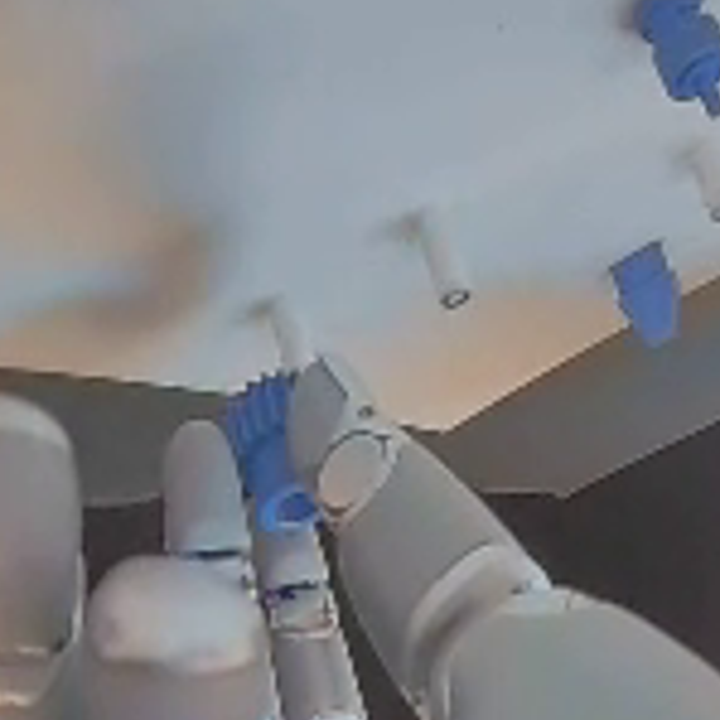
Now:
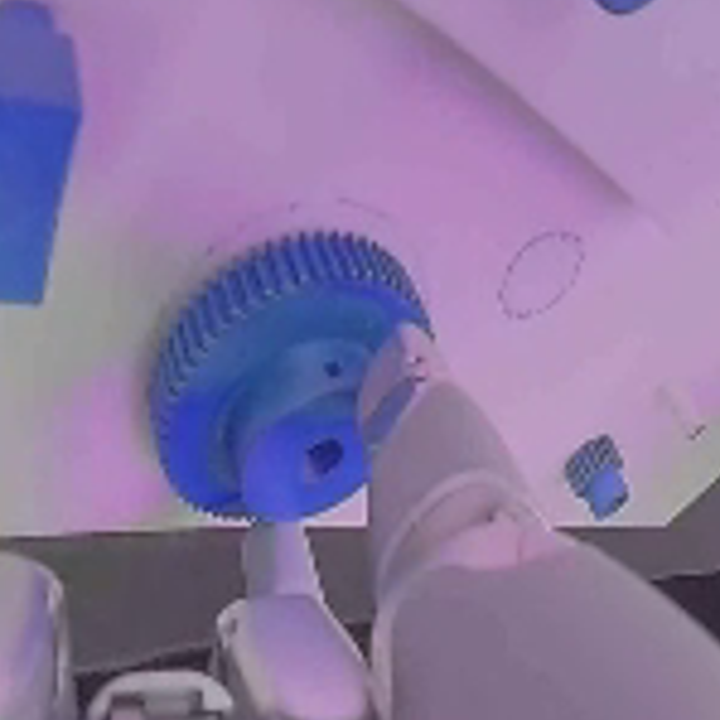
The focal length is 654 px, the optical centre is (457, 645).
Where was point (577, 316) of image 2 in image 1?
[188, 9]
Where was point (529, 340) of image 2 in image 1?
[80, 43]
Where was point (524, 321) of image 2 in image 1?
out of view
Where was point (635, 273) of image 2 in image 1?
out of view
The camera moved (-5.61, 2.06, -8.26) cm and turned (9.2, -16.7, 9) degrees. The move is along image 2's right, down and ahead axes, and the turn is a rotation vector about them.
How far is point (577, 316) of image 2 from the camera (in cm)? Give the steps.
Match in image 1: (188, 9)
Lens distortion: too large to triangulate
Depth: about 17.0 cm
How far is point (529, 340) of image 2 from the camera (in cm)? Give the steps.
Match in image 1: (80, 43)
Lens distortion: too large to triangulate
Depth: about 16.9 cm
